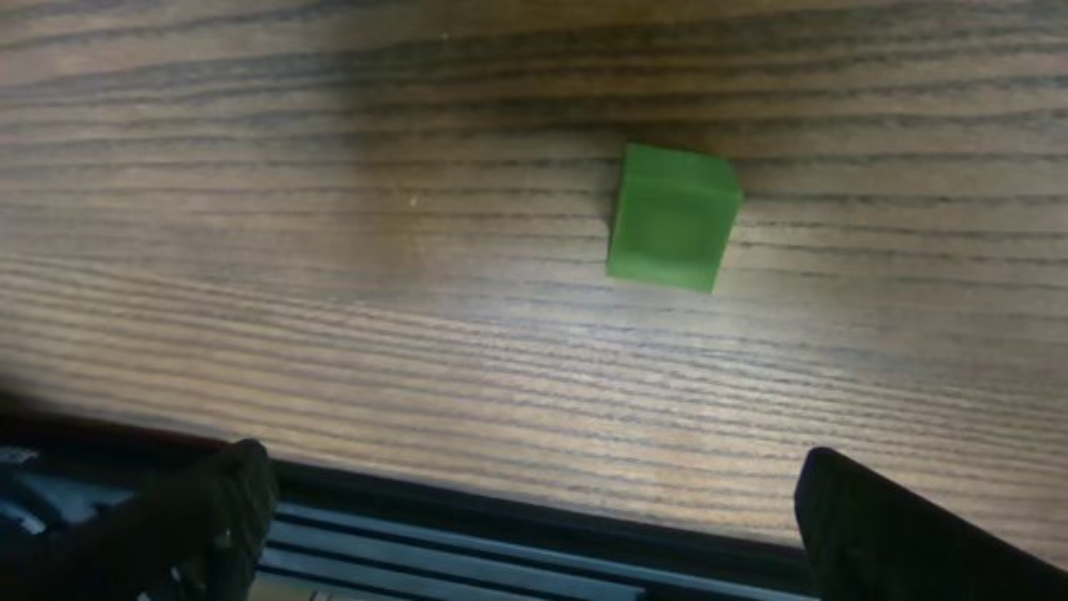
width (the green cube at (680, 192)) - 0.026 meters
